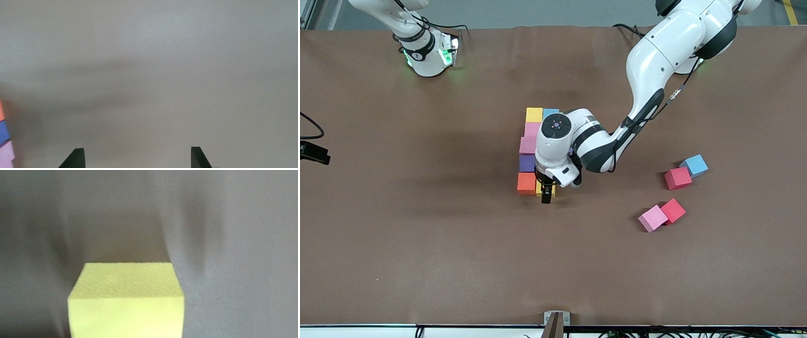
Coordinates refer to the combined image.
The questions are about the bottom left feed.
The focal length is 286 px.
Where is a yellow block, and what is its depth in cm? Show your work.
Pixel: (126, 328)
Edge pixels: (70, 331), (182, 329)
Apparent span = sqrt((182 - 70)^2 + (331 - 329)^2) = 112 px
True span ≈ 5.7 cm
Distance from the camera = focal length * true span / apparent span = 286 * 5.7 / 112 = 14.6 cm
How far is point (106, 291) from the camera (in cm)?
15.2
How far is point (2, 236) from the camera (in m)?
0.19
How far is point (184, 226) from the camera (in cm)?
20.0
